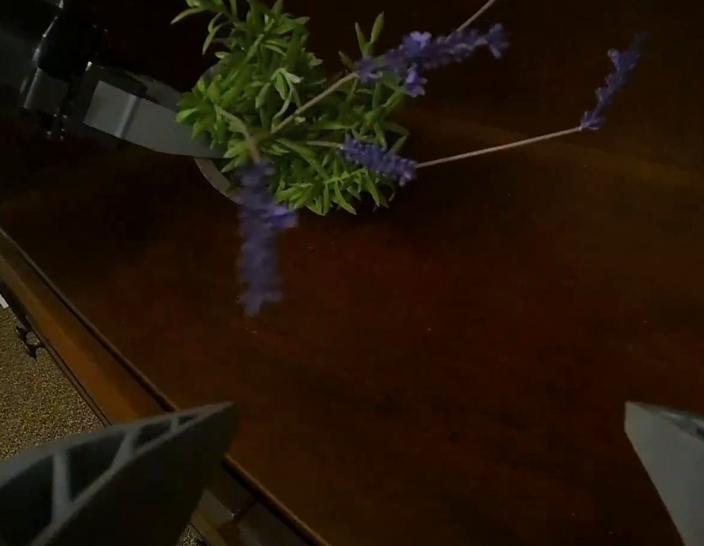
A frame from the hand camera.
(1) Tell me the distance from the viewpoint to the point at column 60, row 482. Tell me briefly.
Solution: The point at column 60, row 482 has a depth from the camera of 7.4cm.
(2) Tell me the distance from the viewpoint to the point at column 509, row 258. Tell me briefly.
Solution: The point at column 509, row 258 has a depth from the camera of 29.6cm.
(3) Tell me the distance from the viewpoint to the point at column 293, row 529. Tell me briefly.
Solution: The point at column 293, row 529 has a depth from the camera of 21.6cm.
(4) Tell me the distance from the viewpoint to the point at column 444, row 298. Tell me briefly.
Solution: The point at column 444, row 298 has a depth from the camera of 28.3cm.
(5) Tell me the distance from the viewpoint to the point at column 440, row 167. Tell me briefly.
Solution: The point at column 440, row 167 has a depth from the camera of 38.5cm.
